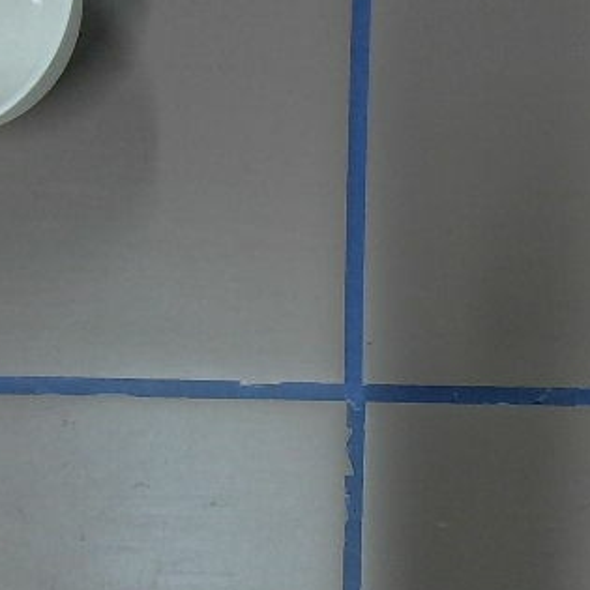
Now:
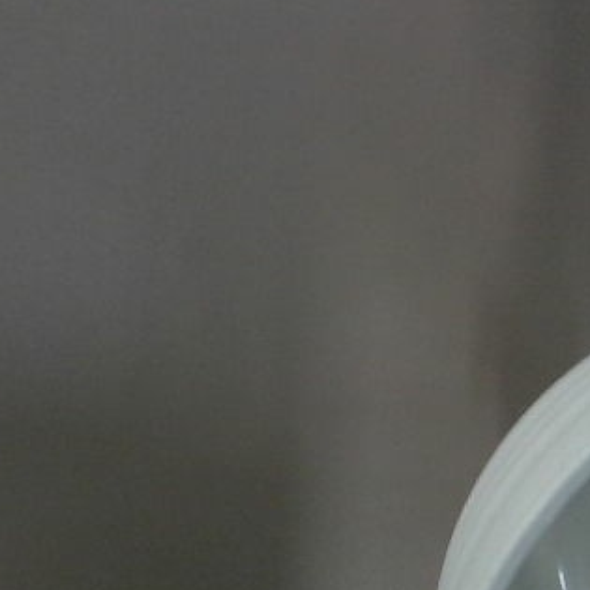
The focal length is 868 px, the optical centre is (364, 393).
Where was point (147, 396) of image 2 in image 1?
[520, 268]
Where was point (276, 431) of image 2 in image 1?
[583, 283]
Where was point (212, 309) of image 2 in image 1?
[551, 224]
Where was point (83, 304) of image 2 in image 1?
[490, 225]
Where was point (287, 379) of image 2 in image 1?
[588, 256]
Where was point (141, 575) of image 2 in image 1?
[518, 361]
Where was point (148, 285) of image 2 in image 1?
[521, 214]
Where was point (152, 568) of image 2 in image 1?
[523, 357]
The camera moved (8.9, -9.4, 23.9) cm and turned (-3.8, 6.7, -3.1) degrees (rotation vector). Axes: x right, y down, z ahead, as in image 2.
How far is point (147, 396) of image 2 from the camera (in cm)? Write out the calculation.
Same point in image 1: (520, 268)
Lens distortion: small
With the camera's turn undone = (520, 268) rotated by (3.8, -6.7, 3.1) degrees = (426, 217)
Parallax in x = 426 - 147 = 279 px
Pixels from centre = 426 - 364 = 62 px
Depth = (focal length * move right - pixels from centre * move ahead) / parallax = (868 * 8.9 - 62 * 23.9) / 279 = (7725.2 - 1481.8) / 279 = 6243.4 / 279 = 22.4 cm
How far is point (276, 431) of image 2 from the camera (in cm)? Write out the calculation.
Same point in image 1: (583, 283)
Lens distortion: small
With the camera's turn undone = (583, 283) rotated by (3.8, -6.7, 3.1) degrees = (486, 236)
Parallax in x = 486 - 276 = 210 px
Pixels from centre = 486 - 364 = 122 px
Depth = (focal length * move right - pixels from centre * move ahead) / parallax = (868 * 8.9 - 122 * 23.9) / 210 = (7725.2 - 2915.8) / 210 = 4809.4 / 210 = 22.9 cm
